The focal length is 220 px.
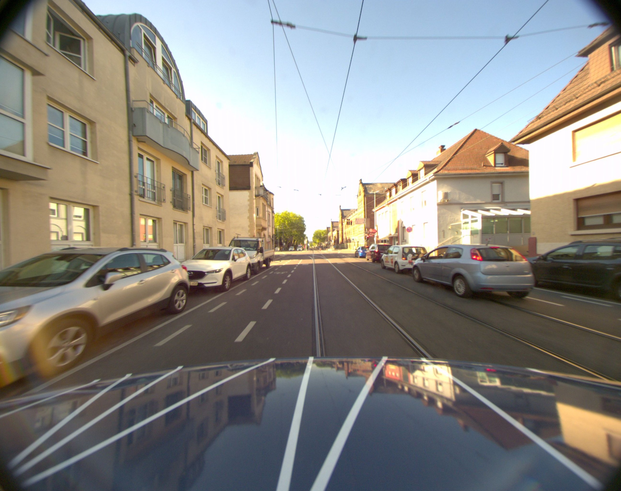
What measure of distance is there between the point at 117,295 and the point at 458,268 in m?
7.70

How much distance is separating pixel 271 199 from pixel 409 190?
76.1 feet

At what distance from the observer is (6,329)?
7.88 feet

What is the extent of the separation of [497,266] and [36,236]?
11683 millimetres

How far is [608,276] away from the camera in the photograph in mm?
5607

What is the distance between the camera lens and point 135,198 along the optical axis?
865cm

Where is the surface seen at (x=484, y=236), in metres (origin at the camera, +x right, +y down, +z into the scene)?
(13.91, -0.92, 17.56)

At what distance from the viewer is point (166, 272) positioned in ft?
17.1

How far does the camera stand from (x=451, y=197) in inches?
755

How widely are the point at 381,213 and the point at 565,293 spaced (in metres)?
29.5

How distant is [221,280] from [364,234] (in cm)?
5947

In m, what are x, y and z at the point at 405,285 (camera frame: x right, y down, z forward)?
(3.65, 1.45, 8.46)

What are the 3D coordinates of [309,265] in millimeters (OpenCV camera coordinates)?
(-178, 1455, 18214)

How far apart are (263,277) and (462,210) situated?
60.8 feet

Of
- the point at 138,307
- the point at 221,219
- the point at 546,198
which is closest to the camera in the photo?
the point at 138,307

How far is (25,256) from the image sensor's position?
5.32 metres

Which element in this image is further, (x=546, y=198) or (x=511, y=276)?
(x=546, y=198)

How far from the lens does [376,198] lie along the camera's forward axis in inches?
2694

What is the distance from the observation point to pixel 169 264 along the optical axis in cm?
543

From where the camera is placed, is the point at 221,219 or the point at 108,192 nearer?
the point at 108,192

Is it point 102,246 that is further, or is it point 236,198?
point 236,198

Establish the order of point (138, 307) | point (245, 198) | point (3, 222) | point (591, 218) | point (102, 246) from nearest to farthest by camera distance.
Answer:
point (138, 307)
point (3, 222)
point (102, 246)
point (591, 218)
point (245, 198)

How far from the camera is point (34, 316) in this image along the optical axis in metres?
2.68
